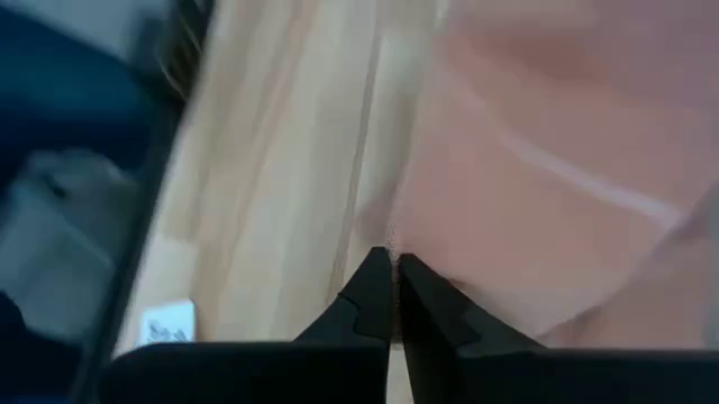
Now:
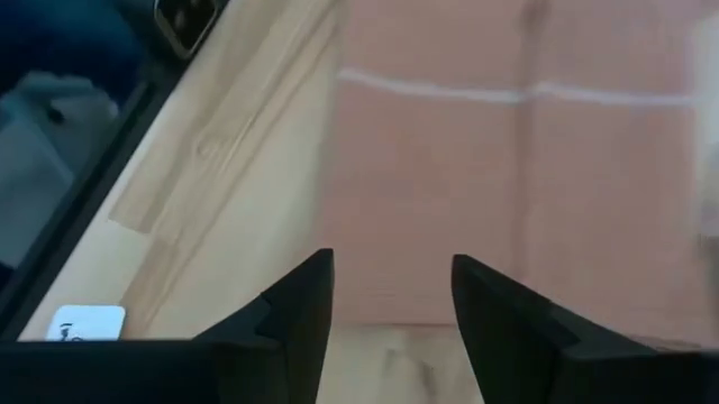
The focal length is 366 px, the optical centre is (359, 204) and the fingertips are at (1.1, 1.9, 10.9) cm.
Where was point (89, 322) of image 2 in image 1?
[169, 317]
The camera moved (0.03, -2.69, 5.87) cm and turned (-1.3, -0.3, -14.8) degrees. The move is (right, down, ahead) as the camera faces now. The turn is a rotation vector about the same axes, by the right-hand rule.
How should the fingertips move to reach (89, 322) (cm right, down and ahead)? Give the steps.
In image 1: (169, 317)
Lens distortion: small
With the camera's turn undone = (169, 317) rotated by (1.3, 0.3, 14.8) degrees = (151, 256)
Disparity in y = 256 - 322 = -66 px
Pixels from centre = 256 - 204 = 52 px
Depth = (focal length * move down - pixels from centre * move ahead) / disparity = (366 * (-2.69) - 52 * 5.87) / (-66) = (-984.54 - 305.24) / (-66) = -1289.78 / (-66) = 19.5 cm
Right of the camera ~ -14.6 cm
Down from the camera ~ 6.4 cm
Offset = (right, down, depth) - fingertips = (-14.6, 6.4, 19.5) - (1.1, 1.9, 10.9) = (-15.7, 4.5, 8.6) cm
Would the fingertips close on that exact spot? no
